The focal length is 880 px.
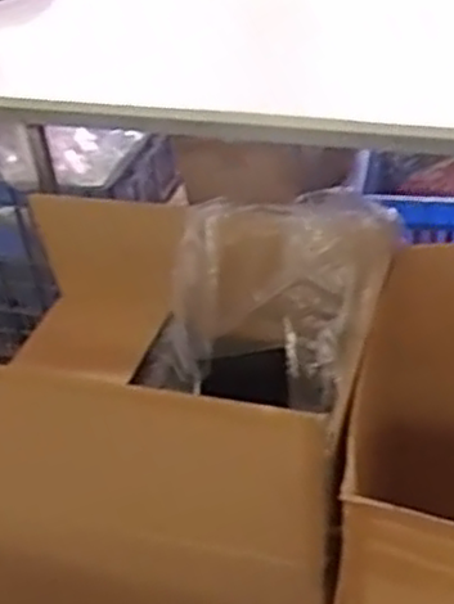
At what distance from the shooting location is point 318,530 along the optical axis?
1.093m

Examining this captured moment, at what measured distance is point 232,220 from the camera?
1378mm

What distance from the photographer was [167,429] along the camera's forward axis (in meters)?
1.085

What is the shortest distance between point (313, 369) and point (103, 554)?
0.404 m

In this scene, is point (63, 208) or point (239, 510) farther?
point (63, 208)

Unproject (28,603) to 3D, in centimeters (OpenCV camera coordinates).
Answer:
(-29.9, 45.5, 133.7)

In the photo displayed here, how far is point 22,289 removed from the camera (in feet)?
6.634

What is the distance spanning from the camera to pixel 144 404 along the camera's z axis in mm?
1075

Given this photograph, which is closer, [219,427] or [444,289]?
[219,427]

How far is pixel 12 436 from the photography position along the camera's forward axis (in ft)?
3.854

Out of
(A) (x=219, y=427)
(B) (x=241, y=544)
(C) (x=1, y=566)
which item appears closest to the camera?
(A) (x=219, y=427)

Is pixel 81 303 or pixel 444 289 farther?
pixel 81 303

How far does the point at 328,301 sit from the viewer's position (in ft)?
4.332

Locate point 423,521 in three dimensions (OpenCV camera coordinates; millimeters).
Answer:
(203, 226, 916)

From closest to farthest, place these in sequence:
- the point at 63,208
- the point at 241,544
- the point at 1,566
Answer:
1. the point at 241,544
2. the point at 1,566
3. the point at 63,208

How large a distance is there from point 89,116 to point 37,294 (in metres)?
0.688

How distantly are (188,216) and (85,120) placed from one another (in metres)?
0.253

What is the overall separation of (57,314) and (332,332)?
1.810ft

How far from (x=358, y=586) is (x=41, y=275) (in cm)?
118.3

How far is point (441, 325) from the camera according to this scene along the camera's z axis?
1367 mm

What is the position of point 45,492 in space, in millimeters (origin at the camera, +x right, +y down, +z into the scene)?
(-251, 264, 1224)

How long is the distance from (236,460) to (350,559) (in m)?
0.176

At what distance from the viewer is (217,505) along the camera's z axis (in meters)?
1.138
